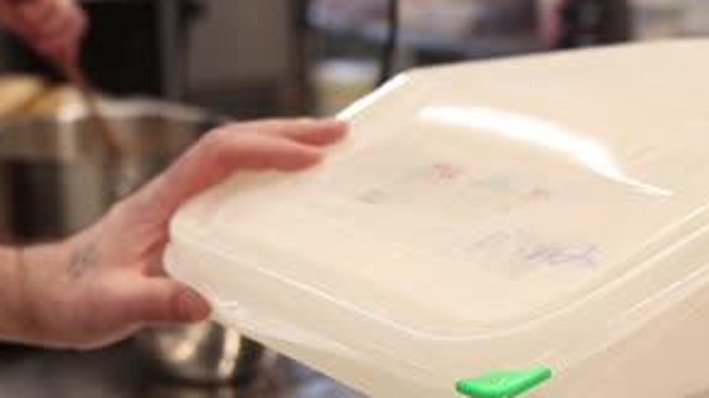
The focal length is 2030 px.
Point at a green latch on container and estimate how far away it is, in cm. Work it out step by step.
Position in the image: (503, 384)
Endpoints: (460, 391), (552, 374)
Span in pixels = √((552 − 460)² + (391 − 374)²) = 94 px
True span ≈ 4.5 cm
Depth = focal length × true span / span in pixels = 2030 × 4.5 / 94 = 97.2 cm
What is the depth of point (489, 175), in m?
1.143
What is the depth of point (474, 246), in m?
1.079
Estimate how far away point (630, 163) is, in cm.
109.8
